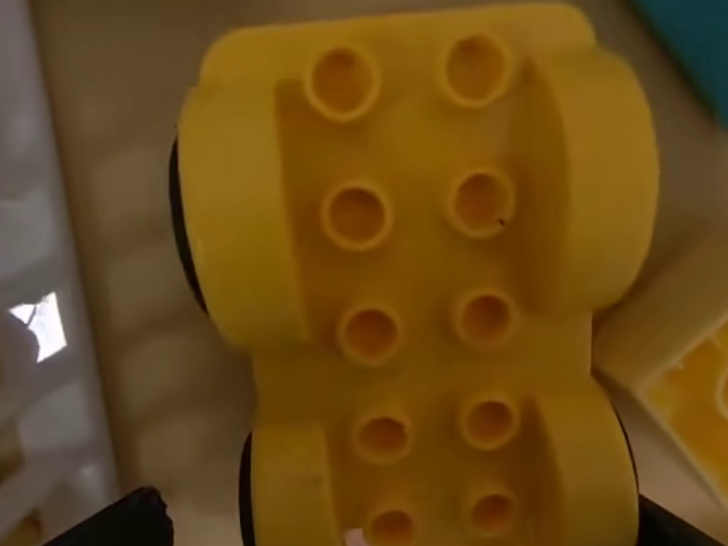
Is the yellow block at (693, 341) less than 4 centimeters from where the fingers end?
No.
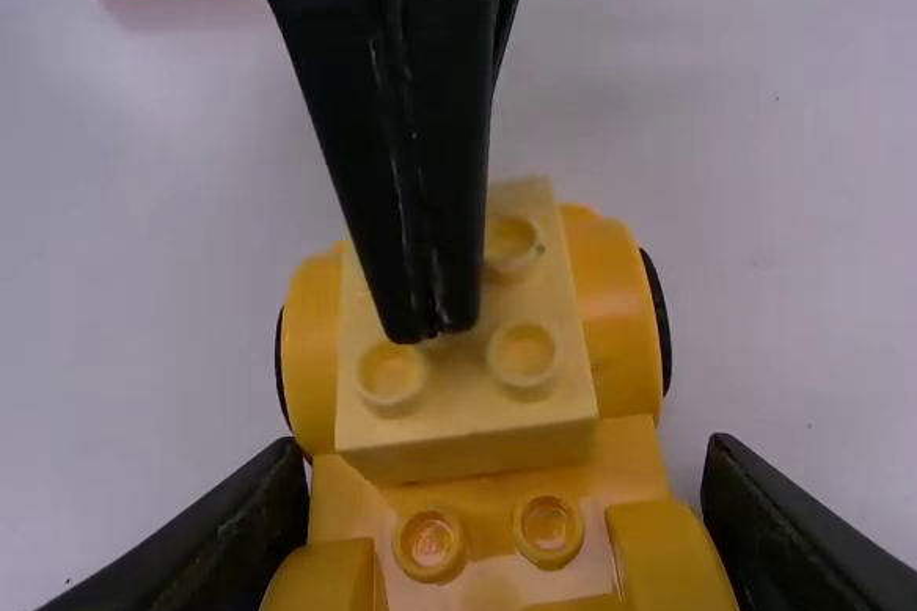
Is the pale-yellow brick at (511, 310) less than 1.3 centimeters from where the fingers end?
No.
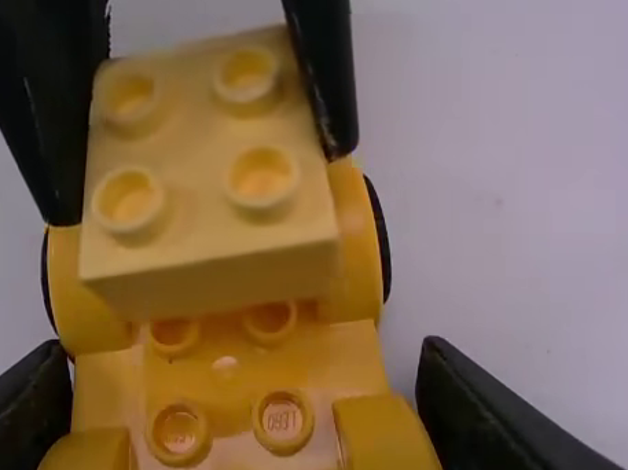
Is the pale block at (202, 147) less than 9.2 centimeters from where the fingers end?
Yes.
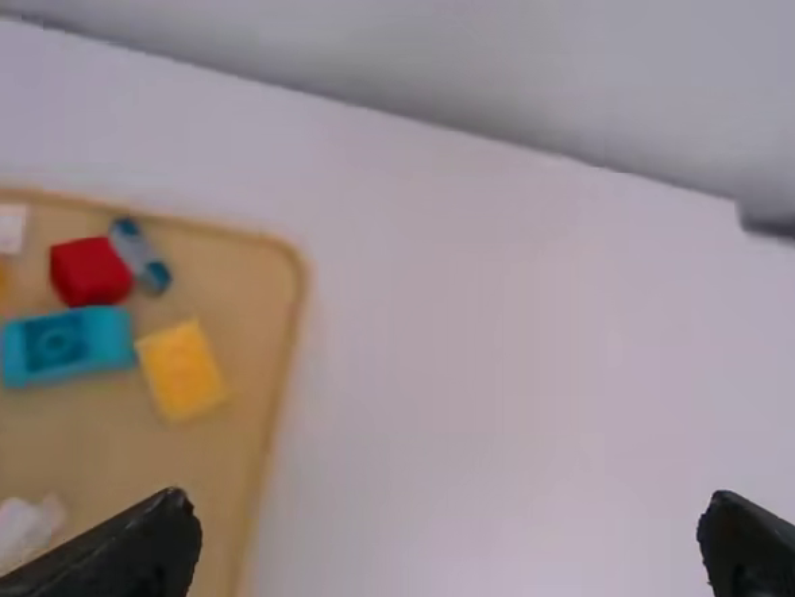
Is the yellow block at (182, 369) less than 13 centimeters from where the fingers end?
No.
